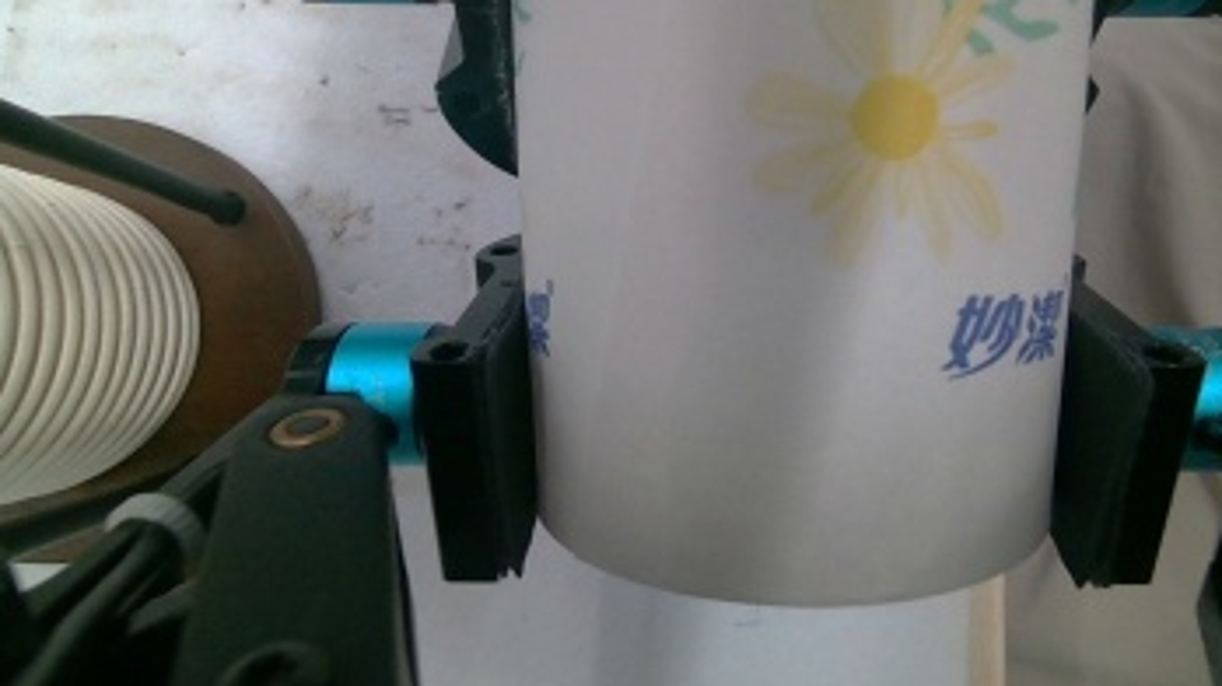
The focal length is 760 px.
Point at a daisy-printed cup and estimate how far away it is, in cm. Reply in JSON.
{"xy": [803, 260], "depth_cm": 5.4}
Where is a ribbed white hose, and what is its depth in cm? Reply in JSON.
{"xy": [68, 337], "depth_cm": 14.0}
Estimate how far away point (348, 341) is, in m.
0.073
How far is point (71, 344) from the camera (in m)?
0.140
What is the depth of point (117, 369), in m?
0.154
